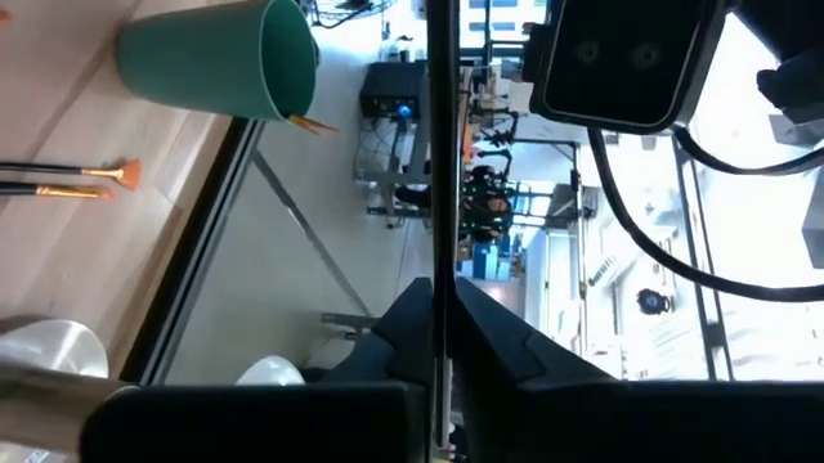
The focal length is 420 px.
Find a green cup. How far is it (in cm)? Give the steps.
Pixel: (222, 58)
Opposite edges: (116, 60), (316, 60)
Apparent size = 316 - 116 = 200 px
True size ≈ 13.9 cm
Depth = focal length * true size / apparent size = 420 * 13.9 / 200 = 29.2 cm
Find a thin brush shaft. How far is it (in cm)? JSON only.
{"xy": [58, 169], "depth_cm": 26.0}
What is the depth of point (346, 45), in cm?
308.9
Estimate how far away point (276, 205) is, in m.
2.248
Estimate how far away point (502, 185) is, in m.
4.001
